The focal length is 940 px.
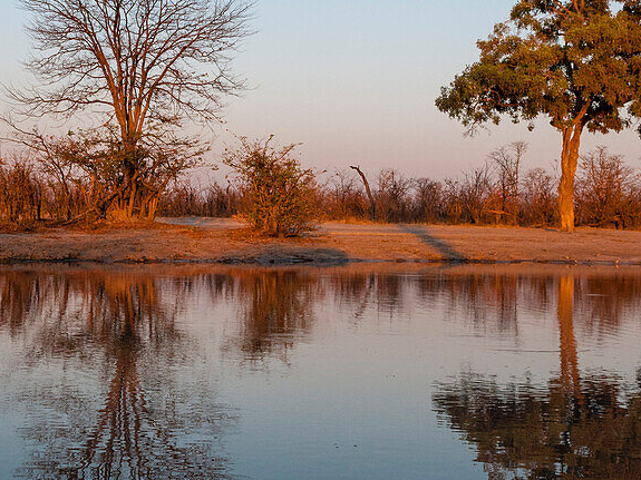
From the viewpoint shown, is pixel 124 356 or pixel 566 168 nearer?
pixel 124 356

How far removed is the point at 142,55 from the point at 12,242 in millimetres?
10305

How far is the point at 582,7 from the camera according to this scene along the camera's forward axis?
34.7m

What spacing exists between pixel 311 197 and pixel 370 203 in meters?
12.7

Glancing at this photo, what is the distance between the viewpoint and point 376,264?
23713 millimetres

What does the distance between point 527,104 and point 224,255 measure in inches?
602

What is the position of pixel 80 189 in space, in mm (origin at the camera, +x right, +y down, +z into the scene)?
(-7351, -1527, 28245)

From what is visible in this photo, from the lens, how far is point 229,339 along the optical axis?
33.2 ft

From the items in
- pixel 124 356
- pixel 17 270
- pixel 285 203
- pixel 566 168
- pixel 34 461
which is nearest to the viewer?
pixel 34 461

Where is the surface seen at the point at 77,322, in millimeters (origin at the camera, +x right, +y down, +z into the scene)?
(-2916, 997, 11109)

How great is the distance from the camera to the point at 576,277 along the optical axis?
20.9 meters

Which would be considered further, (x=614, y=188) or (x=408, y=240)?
(x=614, y=188)

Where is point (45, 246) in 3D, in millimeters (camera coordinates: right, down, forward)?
(-6846, 182, 22863)

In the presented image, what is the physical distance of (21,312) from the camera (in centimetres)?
1194

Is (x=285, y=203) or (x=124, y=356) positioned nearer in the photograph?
(x=124, y=356)

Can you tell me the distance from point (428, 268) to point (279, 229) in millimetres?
5240

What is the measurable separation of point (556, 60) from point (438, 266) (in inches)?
506

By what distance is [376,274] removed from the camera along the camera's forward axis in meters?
20.3

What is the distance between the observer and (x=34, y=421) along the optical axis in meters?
6.17

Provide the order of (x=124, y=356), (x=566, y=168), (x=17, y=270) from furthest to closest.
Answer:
(x=566, y=168) → (x=17, y=270) → (x=124, y=356)

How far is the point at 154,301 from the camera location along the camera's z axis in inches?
539

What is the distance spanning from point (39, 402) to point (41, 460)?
5.16 ft

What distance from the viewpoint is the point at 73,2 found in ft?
99.7
